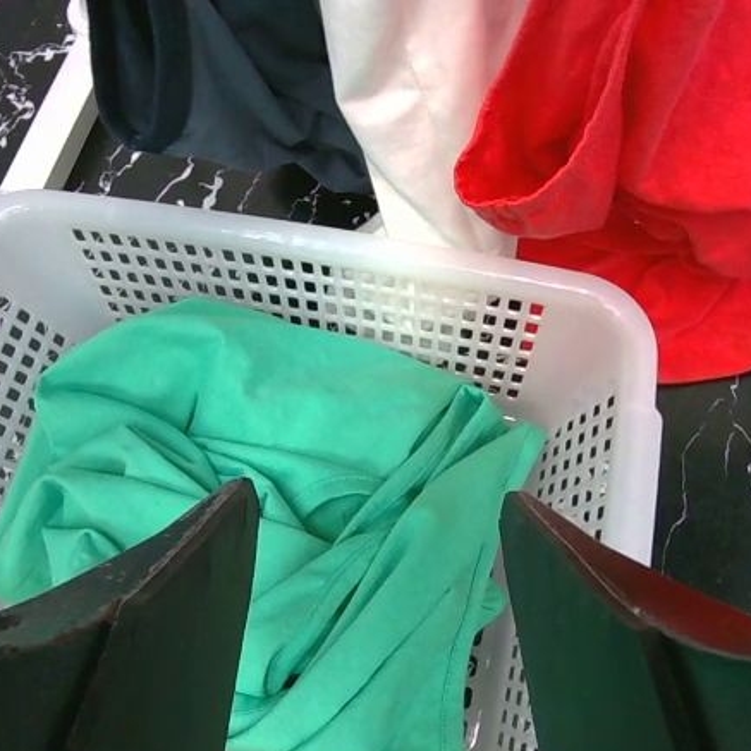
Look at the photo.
> If the white basket located at (42, 267) were pushed a little toward the right edge of the frame, would it get farther from the centre?
No
> Nudging the white basket located at (42, 267) so it sits further from the image's vertical centre line means moving it which way, right or left?
Left
